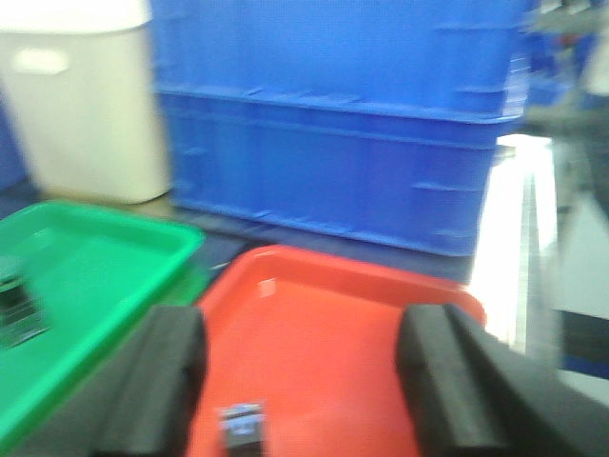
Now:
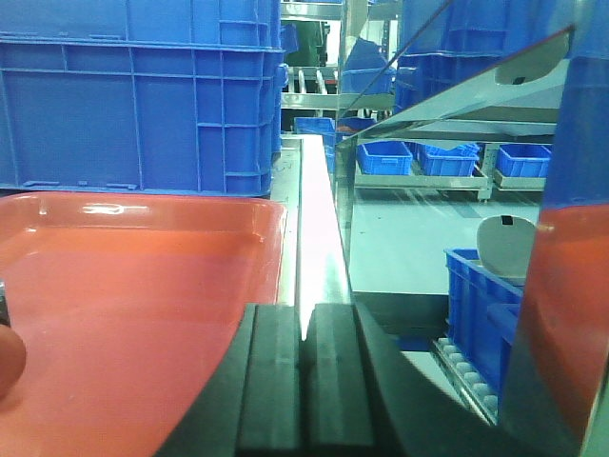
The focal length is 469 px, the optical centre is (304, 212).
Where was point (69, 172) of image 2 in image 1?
[298, 210]
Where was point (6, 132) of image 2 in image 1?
[251, 173]
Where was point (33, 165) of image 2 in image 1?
[270, 200]
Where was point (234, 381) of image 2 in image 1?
on the gripper
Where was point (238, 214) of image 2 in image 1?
[453, 298]
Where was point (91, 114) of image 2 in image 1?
[322, 166]
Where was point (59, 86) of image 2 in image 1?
[297, 140]
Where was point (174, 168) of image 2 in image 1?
[390, 218]
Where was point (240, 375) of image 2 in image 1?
on the gripper
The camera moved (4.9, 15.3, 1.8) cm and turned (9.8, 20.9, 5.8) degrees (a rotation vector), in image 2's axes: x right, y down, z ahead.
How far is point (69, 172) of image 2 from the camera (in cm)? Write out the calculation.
Match in image 1: (298, 210)
Lens distortion: small
With the camera's turn undone = (298, 210) rotated by (-9.8, -20.9, -5.8) degrees = (121, 305)
Shift in y = 305 - 172 = 133 px
Pixels from centre = 305 - 212 = 93 px
Depth = (focal length × move down - pixels from centre × move ahead) / shift = (469 × 15.3 - 93 × 1.8) / 133 = (7175.7 - 167.4) / 133 = 7008.3 / 133 = 52.7 cm
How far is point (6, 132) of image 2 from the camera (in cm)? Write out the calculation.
Match in image 1: (251, 173)
Lens distortion: small
With the camera's turn undone = (251, 173) rotated by (-9.8, -20.9, -5.8) degrees = (61, 270)
Shift in y = 270 - 132 = 138 px
Pixels from centre = 270 - 212 = 58 px
Depth = (focal length × move down - pixels from centre × move ahead) / shift = (469 × 15.3 - 58 × 1.8) / 138 = (7175.7 - 104.4) / 138 = 7071.3 / 138 = 51.2 cm
